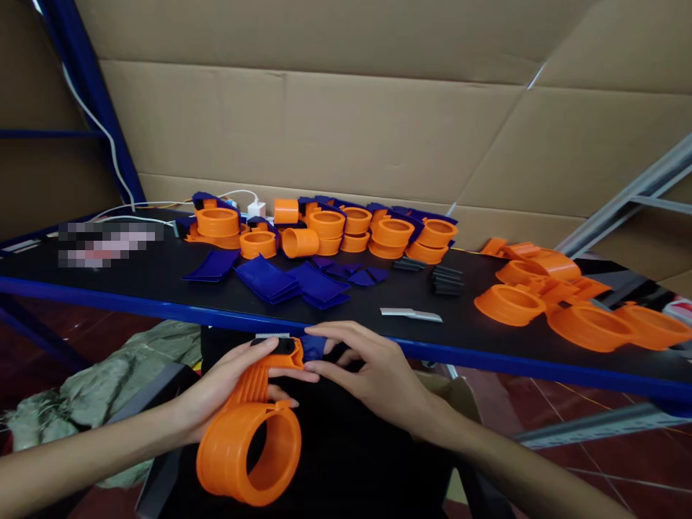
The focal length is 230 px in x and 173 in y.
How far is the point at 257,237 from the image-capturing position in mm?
457

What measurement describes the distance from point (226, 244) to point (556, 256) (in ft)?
2.255

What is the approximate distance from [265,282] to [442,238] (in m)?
0.401

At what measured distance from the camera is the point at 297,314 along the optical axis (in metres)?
0.358

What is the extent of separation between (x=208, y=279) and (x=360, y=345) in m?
0.255

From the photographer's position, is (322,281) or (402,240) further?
(402,240)

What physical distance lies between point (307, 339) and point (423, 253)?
1.249 ft

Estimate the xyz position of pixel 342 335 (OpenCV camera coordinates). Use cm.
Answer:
(-0.5, 10.6, 25.2)

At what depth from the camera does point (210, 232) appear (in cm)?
39.1

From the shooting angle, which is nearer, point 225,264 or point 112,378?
point 225,264

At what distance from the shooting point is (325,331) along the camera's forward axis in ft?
0.854

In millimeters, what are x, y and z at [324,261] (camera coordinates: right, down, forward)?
(-43, 6, 439)

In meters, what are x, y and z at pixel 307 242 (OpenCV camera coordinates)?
(-0.072, -0.042, 0.417)

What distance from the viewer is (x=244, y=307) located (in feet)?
1.214

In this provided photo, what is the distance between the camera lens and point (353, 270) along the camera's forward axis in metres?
0.445

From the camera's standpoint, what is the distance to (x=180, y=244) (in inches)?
17.50

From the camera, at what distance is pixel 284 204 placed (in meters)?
0.437

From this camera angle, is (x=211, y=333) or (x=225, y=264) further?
(x=211, y=333)

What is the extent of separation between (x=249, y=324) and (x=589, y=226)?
0.791 meters

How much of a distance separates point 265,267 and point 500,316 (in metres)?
0.400

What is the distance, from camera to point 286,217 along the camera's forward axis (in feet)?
1.436
